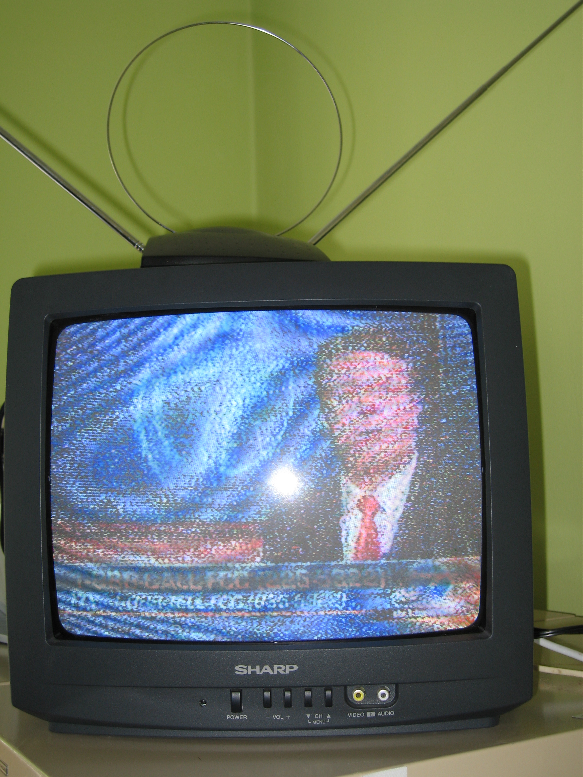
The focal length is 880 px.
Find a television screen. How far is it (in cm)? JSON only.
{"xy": [265, 476], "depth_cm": 54.5}
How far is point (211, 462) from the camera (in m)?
0.55
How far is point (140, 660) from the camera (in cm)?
53.8
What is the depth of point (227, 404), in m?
0.55
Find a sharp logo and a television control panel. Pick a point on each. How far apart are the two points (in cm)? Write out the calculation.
Sharp logo: pixel (266, 669), depth ≈ 53.5 cm
Television control panel: pixel (297, 708), depth ≈ 53.5 cm
Difference across the image ≈ 3.0 cm
Depth difference = 53.5 - 53.5 = 0.0 cm
Total distance = √(difference across the image² + depth difference²) = √(3.0² + 0.0²) = 3.0 cm
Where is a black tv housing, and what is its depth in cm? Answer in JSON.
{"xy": [323, 666], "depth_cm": 53.5}
